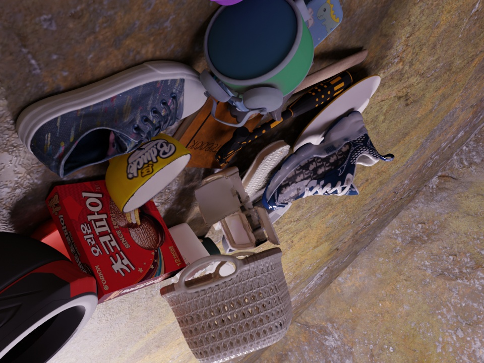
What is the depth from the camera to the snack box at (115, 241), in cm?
61.8
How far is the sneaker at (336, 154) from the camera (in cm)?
89.0
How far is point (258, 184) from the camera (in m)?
0.863
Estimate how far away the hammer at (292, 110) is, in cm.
79.0
